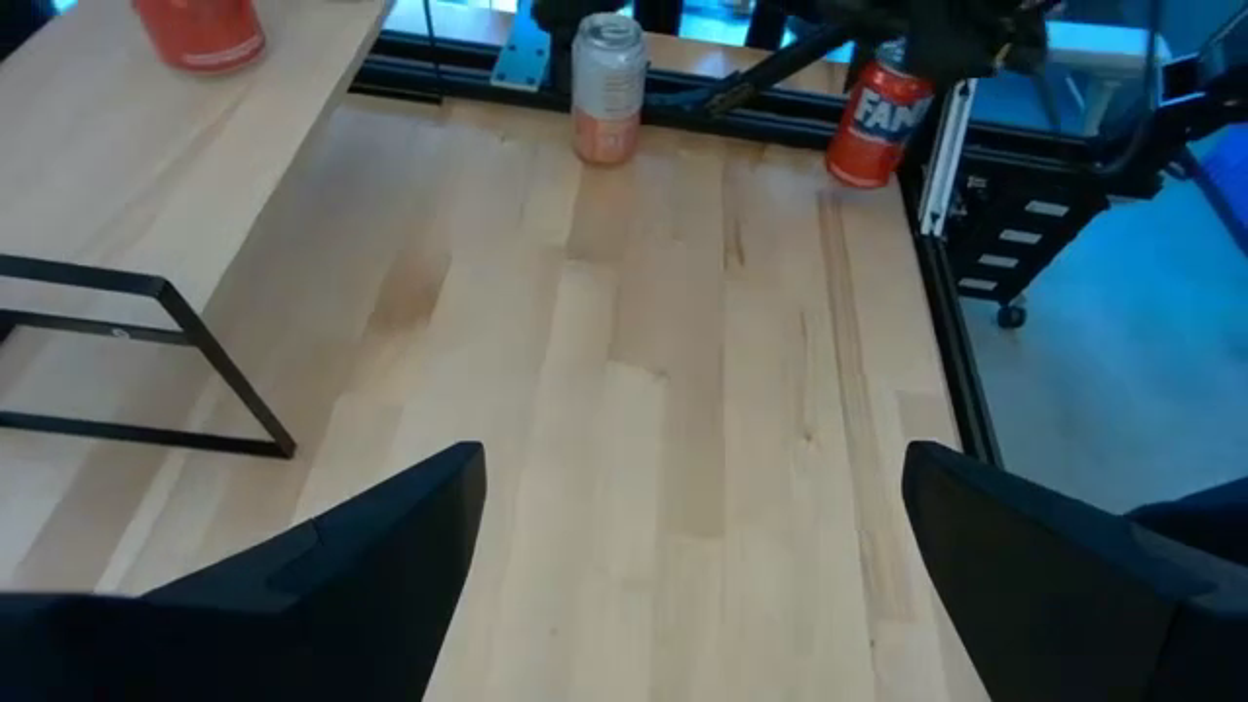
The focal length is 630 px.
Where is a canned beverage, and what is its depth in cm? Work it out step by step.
Position in the image: (609, 45)
Edge pixels: (574, 87), (642, 90)
Size in pixels = √((642 - 574)² + (90 - 87)²) = 68 px
True size ≈ 6.1 cm
Distance from the camera = focal length × true size / size in pixels = 630 × 6.1 / 68 = 56.5 cm
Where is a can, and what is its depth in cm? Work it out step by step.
Position in the image: (890, 98)
Edge pixels: (851, 102), (911, 131)
Size in pixels = √((911 - 851)² + (131 - 102)²) = 67 px
True size ≈ 5.9 cm
Distance from the camera = focal length × true size / size in pixels = 630 × 5.9 / 67 = 55.5 cm
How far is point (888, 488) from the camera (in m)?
0.461
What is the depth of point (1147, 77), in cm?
62.9
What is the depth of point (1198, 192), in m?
2.122
